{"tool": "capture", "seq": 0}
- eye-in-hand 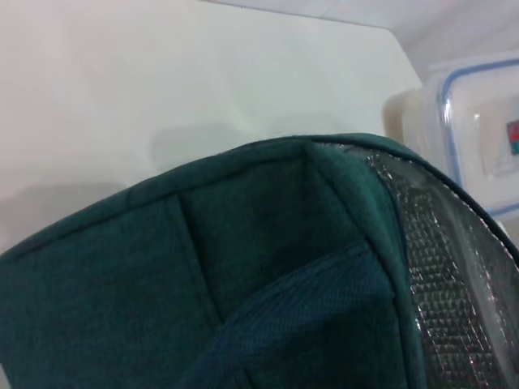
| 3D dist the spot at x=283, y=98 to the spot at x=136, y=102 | 19.3 cm. |
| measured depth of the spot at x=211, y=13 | 52.1 cm. |
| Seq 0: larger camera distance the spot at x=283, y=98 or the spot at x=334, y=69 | The spot at x=334, y=69. |
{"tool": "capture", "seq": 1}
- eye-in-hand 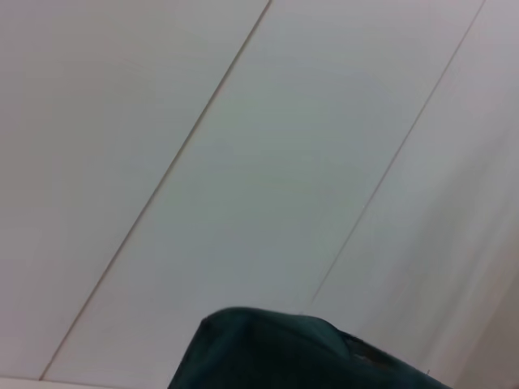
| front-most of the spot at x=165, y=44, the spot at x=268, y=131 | The spot at x=165, y=44. |
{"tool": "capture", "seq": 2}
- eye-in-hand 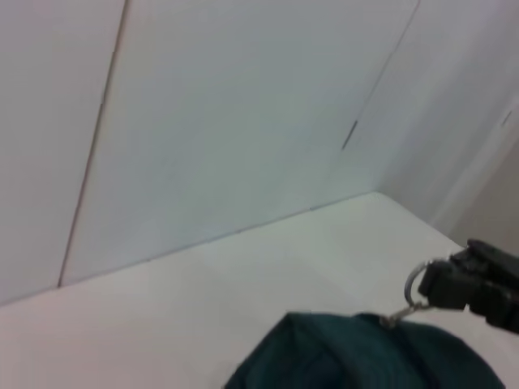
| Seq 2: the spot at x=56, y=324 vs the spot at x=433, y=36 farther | The spot at x=433, y=36. |
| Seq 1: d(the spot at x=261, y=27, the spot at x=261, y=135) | 11.3 cm. |
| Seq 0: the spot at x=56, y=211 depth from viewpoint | 32.4 cm. |
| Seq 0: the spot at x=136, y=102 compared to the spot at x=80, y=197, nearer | The spot at x=80, y=197. |
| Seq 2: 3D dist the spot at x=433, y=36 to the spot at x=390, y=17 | 13.2 cm. |
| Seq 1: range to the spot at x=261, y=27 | 48.4 cm. |
